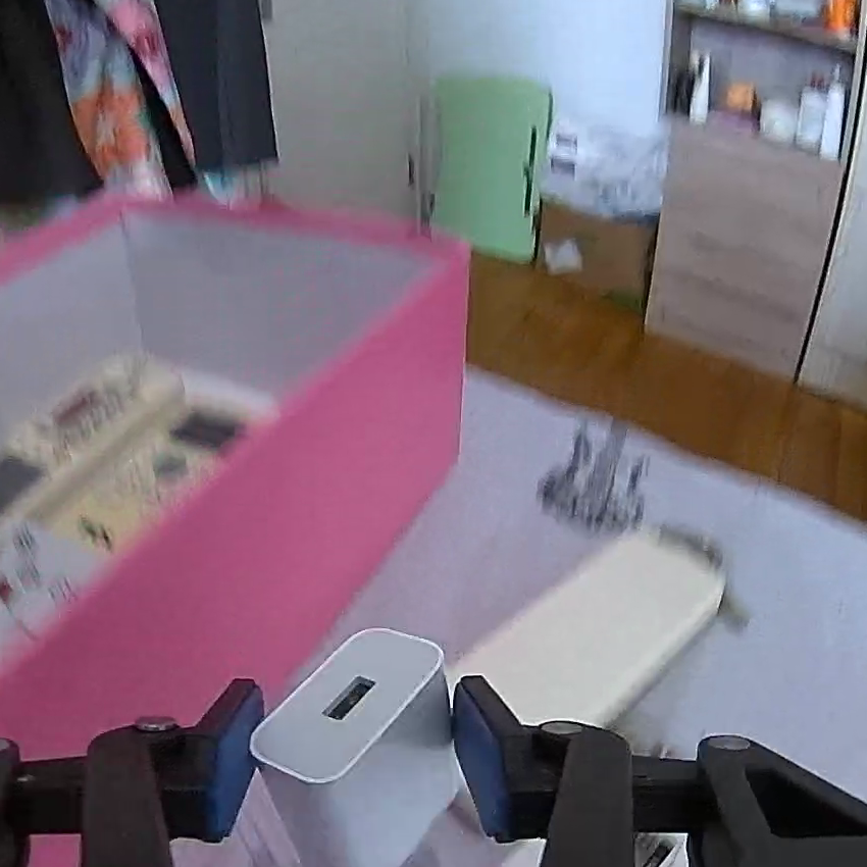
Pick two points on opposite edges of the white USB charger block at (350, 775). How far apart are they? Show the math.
True size ≈ 3.7 cm
Endpoints: (290, 836), (446, 680)
Size in pixels = √((446 - 290)² + (836 - 680)²) = 221 px
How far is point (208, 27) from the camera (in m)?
0.85
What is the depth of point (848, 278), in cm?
151.7
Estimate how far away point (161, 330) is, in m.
0.41
